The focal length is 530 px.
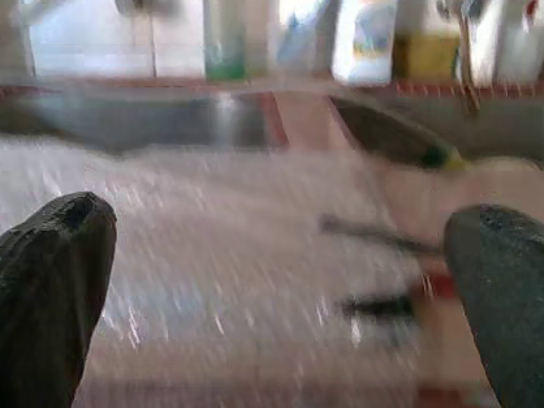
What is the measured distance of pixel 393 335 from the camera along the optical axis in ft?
0.959

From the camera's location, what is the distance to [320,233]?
32.6 cm

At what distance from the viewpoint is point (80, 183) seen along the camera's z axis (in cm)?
34.6

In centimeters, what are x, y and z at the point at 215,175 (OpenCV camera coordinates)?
(-4.3, -2.2, 38.4)

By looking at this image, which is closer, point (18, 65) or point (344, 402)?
point (344, 402)

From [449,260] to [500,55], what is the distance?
74.5 cm

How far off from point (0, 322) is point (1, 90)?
30.20 inches

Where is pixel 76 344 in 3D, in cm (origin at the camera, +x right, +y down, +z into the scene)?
(-3.1, 2.2, 8.1)

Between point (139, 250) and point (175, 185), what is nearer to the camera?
point (139, 250)

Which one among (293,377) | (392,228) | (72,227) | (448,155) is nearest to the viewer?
(72,227)

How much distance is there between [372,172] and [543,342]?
0.346m

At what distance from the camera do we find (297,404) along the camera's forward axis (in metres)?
0.314

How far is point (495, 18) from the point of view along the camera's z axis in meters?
0.728

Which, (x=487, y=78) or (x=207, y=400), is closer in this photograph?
(x=207, y=400)

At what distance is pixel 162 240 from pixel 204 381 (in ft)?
0.276

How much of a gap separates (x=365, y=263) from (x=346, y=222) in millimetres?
40

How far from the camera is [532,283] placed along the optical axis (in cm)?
7.8

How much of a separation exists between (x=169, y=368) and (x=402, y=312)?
0.132 meters

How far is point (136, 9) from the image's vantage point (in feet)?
2.392

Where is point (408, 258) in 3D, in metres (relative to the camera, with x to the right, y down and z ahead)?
(0.080, 0.032, 0.319)

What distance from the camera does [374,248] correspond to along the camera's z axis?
32.1cm

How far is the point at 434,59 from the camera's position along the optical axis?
2.609ft

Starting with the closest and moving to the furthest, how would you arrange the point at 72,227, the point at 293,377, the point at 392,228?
1. the point at 72,227
2. the point at 293,377
3. the point at 392,228
